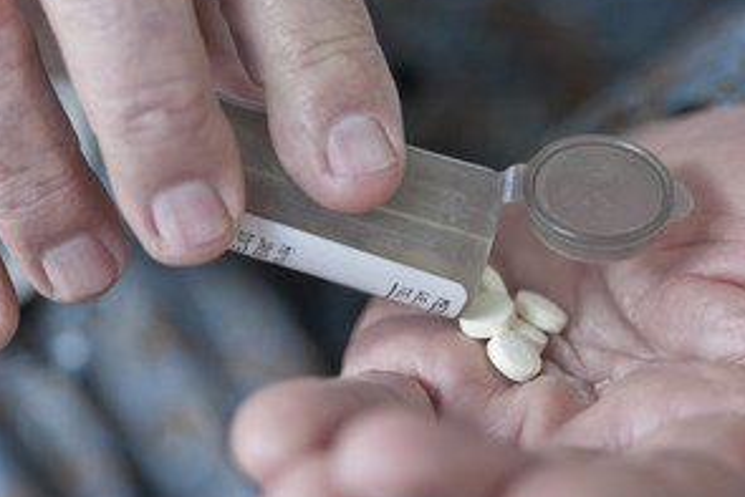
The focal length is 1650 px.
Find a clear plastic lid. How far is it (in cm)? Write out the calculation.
Location: (597, 198)
Opposite edges: (508, 187), (690, 205)
Span in the image = √((690 - 508)² + (205 - 187)²) = 183 px
Physical span ≈ 2.4 cm
Depth = focal length · physical span / span in the image = 1650 · 2.4 / 183 = 21.6 cm
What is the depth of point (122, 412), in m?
0.252
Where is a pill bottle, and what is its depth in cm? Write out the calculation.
Location: (453, 213)
Opposite edges: (241, 228), (690, 203)
Span in the image = √((690 - 241)² + (228 - 203)²) = 450 px
Physical span ≈ 5.6 cm
Depth = focal length · physical span / span in the image = 1650 · 5.6 / 450 = 20.5 cm
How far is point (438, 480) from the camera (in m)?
0.152
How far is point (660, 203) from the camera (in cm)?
21.1
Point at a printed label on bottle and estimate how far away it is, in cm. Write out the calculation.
Location: (347, 266)
Opposite edges: (238, 233), (463, 304)
Span in the image = √((463 - 238)² + (304 - 233)²) = 236 px
Physical span ≈ 2.9 cm
Depth = focal length · physical span / span in the image = 1650 · 2.9 / 236 = 20.3 cm
